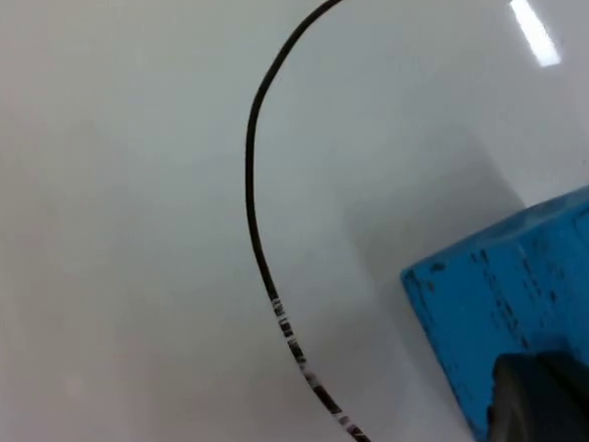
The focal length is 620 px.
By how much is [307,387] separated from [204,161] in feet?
0.213

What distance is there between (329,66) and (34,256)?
9.6cm

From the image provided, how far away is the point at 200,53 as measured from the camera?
17.1 centimetres

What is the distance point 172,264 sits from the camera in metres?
0.156

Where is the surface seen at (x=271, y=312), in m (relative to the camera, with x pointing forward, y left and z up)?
(0.160, 0.006, -0.024)

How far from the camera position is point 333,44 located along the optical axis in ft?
0.606

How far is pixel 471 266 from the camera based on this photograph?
142 mm

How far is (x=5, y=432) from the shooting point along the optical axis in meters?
0.137

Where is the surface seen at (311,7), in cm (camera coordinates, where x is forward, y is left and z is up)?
(18.5, -0.5, 6.3)

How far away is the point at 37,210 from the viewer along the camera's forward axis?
0.150m

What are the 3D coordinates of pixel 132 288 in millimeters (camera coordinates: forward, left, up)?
(152, 40, -17)

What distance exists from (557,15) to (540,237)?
0.120m

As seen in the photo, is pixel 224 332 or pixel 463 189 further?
pixel 463 189

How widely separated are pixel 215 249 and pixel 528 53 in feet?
0.408

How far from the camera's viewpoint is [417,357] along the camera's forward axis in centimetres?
16.9

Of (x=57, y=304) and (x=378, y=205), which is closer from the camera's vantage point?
(x=57, y=304)

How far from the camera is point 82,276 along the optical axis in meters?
0.149

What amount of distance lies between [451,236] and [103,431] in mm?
107

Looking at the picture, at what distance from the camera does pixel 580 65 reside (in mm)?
212
